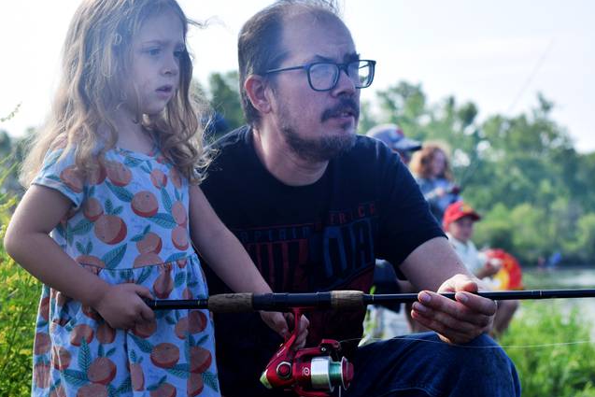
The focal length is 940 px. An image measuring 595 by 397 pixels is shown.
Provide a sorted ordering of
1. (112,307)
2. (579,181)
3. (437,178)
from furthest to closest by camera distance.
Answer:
(579,181), (437,178), (112,307)

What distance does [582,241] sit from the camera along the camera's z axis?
3604 cm

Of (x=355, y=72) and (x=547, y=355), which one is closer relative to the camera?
(x=355, y=72)

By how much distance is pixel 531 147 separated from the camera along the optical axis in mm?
49083

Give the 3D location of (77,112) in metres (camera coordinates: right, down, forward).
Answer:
(-0.59, -0.23, 2.49)

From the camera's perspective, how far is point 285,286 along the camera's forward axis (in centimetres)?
290

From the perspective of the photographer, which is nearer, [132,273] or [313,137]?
[132,273]

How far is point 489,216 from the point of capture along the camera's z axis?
39.3m

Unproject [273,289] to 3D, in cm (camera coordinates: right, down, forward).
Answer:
(-8, 28, 291)

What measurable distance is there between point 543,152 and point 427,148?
43.8m

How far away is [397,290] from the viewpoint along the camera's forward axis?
5334mm

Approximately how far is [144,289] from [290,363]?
41 cm

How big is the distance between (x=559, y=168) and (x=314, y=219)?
48339 millimetres

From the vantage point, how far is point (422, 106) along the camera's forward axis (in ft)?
140

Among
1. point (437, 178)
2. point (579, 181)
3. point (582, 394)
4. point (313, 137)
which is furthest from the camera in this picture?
point (579, 181)

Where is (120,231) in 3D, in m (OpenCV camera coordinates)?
(-0.46, 0.08, 2.40)

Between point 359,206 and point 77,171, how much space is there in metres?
1.02

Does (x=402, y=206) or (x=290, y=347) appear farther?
(x=402, y=206)

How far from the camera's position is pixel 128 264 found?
2.39 metres

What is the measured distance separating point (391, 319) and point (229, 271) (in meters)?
4.05

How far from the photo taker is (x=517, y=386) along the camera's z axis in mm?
2611

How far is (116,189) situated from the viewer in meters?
2.40

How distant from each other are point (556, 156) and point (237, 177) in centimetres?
4823
